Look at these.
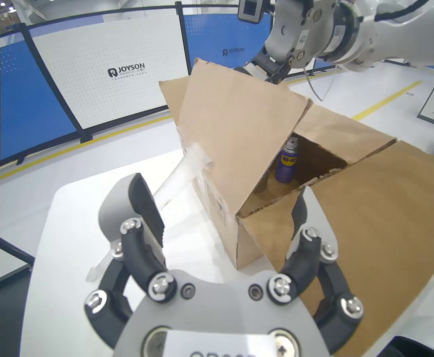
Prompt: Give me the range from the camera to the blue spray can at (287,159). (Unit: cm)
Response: Around 34.5 centimeters

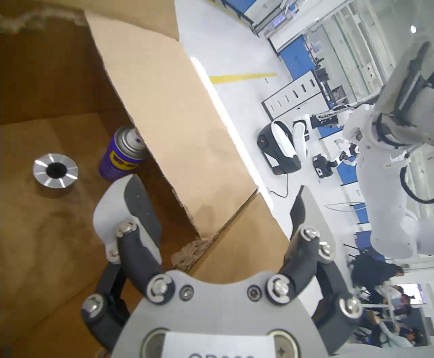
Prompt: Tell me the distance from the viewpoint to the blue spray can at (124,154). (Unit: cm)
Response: Around 17.6 centimeters

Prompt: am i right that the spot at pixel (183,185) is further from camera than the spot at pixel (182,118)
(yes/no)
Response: No

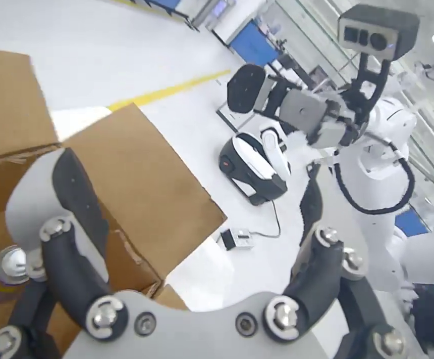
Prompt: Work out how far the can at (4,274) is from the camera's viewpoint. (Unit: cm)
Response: Around 23.9 centimeters

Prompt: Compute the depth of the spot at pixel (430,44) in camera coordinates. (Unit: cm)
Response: Around 455.3 centimeters

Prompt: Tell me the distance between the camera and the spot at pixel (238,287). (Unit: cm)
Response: Around 150.8 centimeters

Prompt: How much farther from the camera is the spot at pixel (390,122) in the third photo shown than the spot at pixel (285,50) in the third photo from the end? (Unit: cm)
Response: 18.5 centimeters

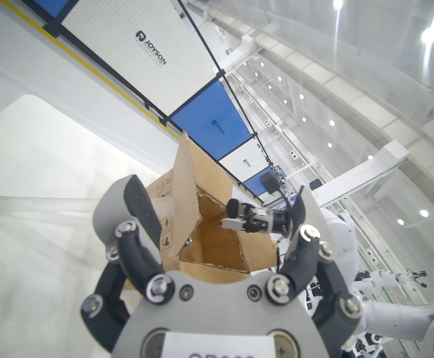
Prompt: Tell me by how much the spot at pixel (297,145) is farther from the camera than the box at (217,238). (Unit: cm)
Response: Around 590.4 centimeters

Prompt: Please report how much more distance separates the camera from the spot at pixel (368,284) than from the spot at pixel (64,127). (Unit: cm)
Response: Around 110.4 centimeters

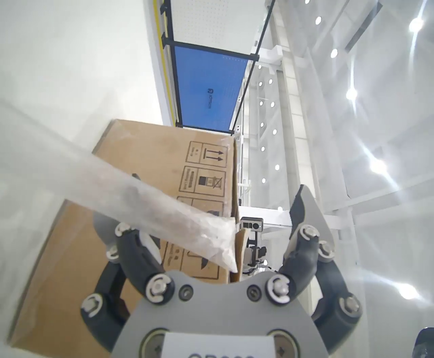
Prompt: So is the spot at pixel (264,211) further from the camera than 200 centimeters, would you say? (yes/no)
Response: Yes

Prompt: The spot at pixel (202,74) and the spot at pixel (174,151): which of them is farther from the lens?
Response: The spot at pixel (202,74)

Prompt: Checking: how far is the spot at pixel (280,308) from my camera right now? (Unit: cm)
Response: Around 5.5 centimeters

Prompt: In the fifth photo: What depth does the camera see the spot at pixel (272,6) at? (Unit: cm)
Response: Around 147.4 centimeters

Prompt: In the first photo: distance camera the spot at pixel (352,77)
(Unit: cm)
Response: Around 282.3 centimeters

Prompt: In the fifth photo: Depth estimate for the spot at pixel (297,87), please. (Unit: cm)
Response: Around 592.1 centimeters

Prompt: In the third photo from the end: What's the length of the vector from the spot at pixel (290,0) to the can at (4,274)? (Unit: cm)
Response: Around 665.8 centimeters

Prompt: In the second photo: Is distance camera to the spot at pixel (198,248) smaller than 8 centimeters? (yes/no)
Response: No

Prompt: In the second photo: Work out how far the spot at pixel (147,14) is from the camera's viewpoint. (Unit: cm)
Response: Around 16.6 centimeters

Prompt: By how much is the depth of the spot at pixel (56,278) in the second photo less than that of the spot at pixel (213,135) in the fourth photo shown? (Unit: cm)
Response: 271.9 centimeters

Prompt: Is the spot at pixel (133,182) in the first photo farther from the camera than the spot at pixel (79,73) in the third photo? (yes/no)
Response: No

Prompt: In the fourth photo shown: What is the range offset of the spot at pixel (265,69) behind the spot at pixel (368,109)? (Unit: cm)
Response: Around 219.5 centimeters

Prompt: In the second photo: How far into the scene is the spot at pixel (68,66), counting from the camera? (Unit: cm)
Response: Around 15.8 centimeters

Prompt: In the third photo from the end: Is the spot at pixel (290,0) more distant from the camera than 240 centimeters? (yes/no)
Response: Yes

